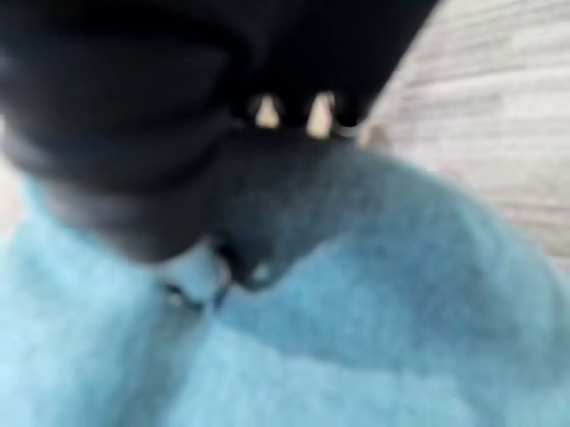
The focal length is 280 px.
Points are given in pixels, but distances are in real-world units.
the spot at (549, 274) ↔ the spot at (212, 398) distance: 10 centimetres
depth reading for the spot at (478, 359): 8 centimetres
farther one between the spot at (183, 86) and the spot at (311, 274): the spot at (311, 274)
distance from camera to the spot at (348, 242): 9 centimetres
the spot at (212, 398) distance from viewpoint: 8 centimetres
